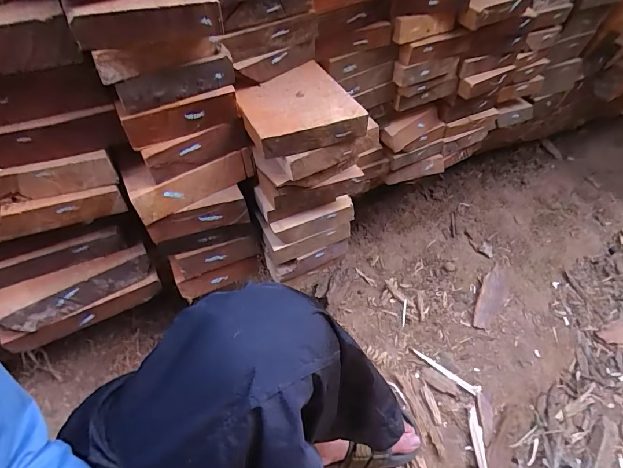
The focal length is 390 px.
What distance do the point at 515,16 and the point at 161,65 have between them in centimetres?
54.3

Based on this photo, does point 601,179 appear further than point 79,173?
Yes

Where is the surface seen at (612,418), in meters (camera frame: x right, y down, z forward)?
(0.592, 0.362, 0.761)

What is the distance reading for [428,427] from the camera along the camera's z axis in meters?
0.68

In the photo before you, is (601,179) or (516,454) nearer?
(516,454)

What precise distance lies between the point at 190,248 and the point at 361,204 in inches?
20.92

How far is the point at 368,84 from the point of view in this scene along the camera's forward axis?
1.903 feet

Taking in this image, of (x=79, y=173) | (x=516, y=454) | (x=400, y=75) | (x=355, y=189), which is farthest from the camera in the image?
(x=516, y=454)

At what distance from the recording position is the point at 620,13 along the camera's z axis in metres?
0.77

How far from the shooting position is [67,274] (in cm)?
52.2

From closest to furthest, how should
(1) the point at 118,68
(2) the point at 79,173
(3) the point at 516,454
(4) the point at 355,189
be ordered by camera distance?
(1) the point at 118,68
(2) the point at 79,173
(4) the point at 355,189
(3) the point at 516,454

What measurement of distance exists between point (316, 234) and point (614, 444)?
709mm

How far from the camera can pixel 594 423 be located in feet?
2.48

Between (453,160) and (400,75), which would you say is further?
(453,160)

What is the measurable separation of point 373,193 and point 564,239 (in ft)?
1.68

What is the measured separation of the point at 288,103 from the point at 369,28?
183 millimetres

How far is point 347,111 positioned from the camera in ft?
1.40

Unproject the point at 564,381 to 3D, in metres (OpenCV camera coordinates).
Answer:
(0.517, 0.301, 0.789)

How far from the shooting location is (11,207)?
0.42 m

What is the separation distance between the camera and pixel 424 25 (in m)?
0.54

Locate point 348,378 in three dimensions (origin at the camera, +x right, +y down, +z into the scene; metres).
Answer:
(0.038, 0.147, 0.398)

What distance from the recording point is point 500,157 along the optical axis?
43.08 inches

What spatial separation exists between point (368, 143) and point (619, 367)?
77.6 centimetres
